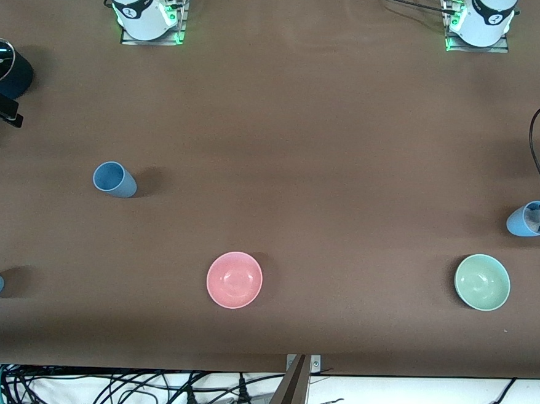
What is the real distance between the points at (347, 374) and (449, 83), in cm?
86.3
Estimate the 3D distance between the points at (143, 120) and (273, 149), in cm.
39.2
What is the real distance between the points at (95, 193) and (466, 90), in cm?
110.2
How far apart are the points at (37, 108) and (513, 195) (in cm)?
138.3
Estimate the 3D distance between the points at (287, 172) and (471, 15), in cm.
71.0
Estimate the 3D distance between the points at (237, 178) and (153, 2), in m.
0.579
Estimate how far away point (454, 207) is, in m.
1.082
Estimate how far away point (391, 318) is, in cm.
99.4
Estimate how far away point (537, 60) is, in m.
1.232
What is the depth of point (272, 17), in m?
1.262
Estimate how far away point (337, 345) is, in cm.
97.1
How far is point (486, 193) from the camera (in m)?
1.095
